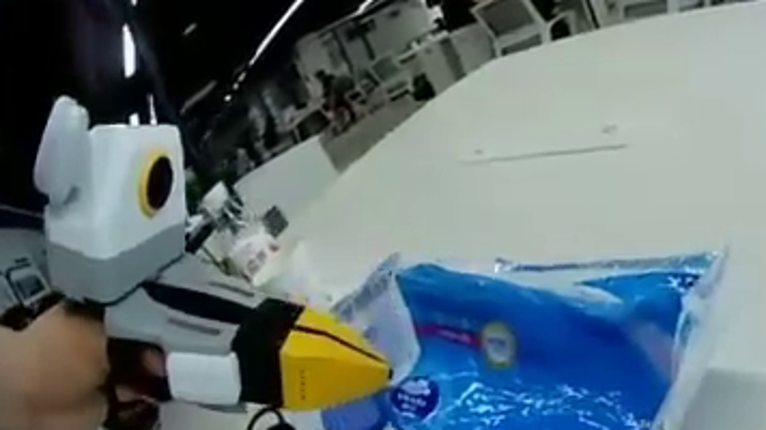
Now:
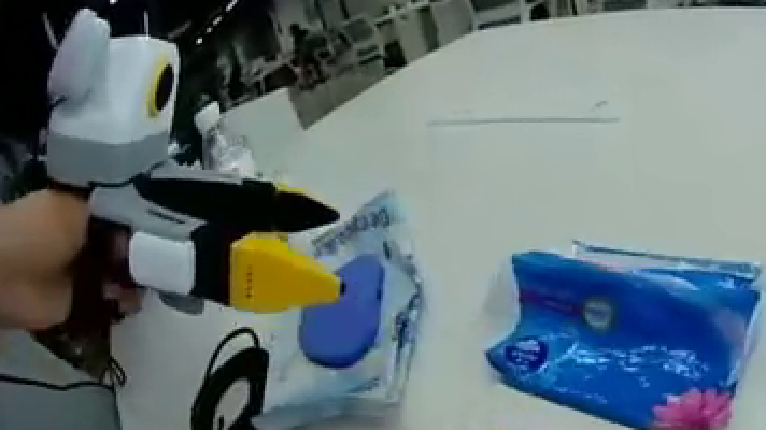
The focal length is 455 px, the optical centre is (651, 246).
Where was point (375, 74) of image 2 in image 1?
[402, 112]
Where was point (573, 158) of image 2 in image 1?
[583, 194]
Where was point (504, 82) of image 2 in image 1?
[517, 114]
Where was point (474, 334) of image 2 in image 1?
hidden
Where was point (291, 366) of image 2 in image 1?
out of view
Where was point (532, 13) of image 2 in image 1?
[552, 31]
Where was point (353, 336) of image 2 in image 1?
[370, 411]
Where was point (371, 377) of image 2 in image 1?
out of view
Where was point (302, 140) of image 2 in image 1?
[328, 194]
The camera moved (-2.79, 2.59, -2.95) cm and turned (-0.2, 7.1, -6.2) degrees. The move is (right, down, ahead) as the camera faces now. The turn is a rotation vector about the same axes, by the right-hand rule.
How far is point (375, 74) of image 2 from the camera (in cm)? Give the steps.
Match in image 1: (402, 112)
Lens distortion: too large to triangulate
Depth ≈ 394.2 cm
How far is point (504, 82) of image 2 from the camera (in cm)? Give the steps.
Match in image 1: (517, 114)
Lens distortion: too large to triangulate
Depth ≈ 63.3 cm
